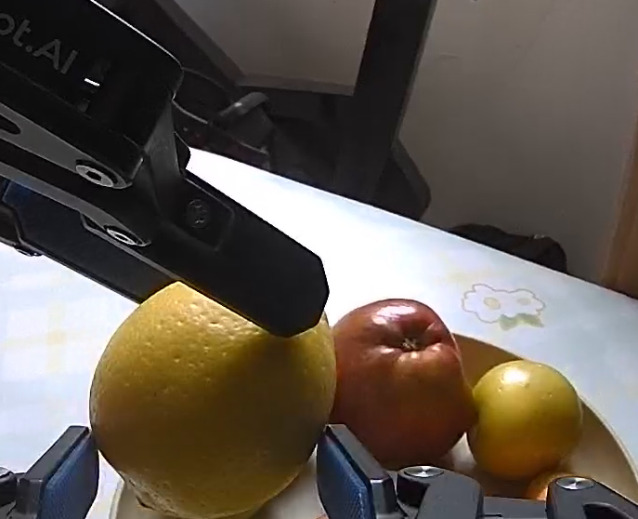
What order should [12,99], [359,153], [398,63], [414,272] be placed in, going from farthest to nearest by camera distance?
1. [359,153]
2. [398,63]
3. [414,272]
4. [12,99]

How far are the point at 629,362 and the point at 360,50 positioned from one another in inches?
32.26

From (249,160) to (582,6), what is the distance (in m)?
0.55

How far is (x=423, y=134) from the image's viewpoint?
3.530 feet

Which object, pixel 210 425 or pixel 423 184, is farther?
pixel 423 184

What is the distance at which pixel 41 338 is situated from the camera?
0.33 metres

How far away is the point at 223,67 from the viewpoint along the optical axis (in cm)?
83.6

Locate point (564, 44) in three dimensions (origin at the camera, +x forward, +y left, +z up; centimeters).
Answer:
(90.2, -35.1, 29.7)

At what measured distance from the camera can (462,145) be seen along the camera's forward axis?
1057mm

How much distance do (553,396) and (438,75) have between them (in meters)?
0.84

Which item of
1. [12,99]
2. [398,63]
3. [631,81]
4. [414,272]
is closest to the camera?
[12,99]

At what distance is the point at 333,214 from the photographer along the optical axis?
432mm

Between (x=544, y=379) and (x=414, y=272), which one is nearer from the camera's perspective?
(x=544, y=379)

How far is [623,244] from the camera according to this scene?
38.9cm

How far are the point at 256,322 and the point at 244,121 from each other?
1.835 ft

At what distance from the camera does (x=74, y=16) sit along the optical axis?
81 millimetres

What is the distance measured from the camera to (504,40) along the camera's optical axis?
0.94 meters

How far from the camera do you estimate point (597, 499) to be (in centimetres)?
8.6

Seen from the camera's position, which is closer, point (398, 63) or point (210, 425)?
point (210, 425)

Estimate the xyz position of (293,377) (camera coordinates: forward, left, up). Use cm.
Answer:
(12.7, 0.4, -2.2)

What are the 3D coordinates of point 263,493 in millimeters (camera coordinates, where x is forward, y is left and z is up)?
(129, 10, -45)

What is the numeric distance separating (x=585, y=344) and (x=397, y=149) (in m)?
0.54

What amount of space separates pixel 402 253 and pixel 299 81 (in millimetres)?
507
